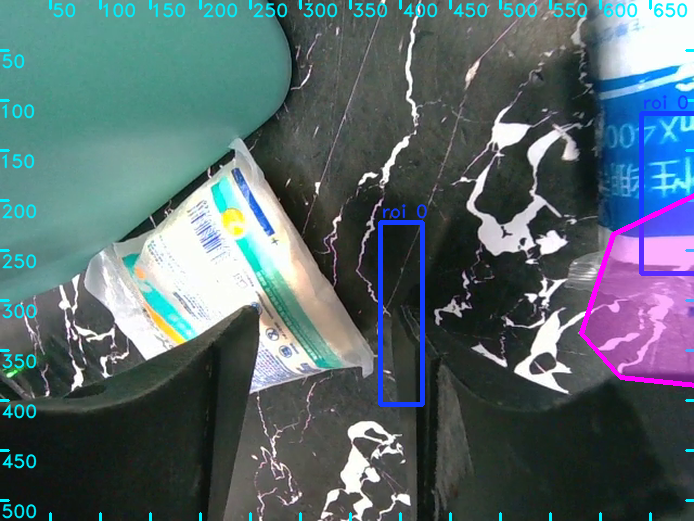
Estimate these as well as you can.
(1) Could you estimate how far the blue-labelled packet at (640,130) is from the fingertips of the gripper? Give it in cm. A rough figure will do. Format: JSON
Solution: {"estimate_cm": 10}
